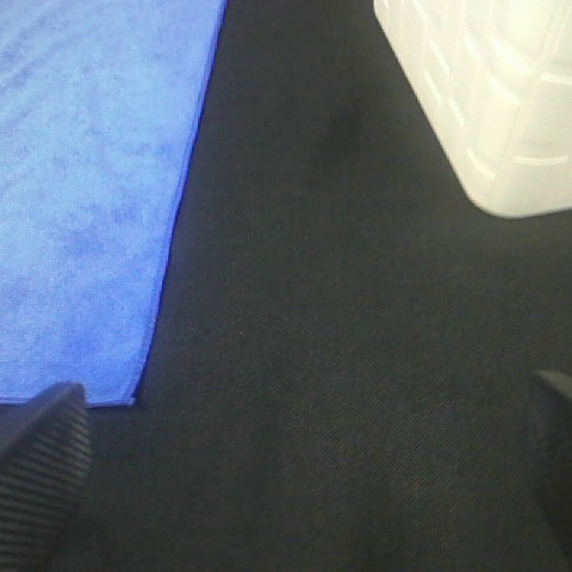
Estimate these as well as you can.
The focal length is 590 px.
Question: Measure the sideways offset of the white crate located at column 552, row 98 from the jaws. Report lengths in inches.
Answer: right: 5.5

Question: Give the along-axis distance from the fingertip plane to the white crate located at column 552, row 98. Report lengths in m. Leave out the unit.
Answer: 0.231

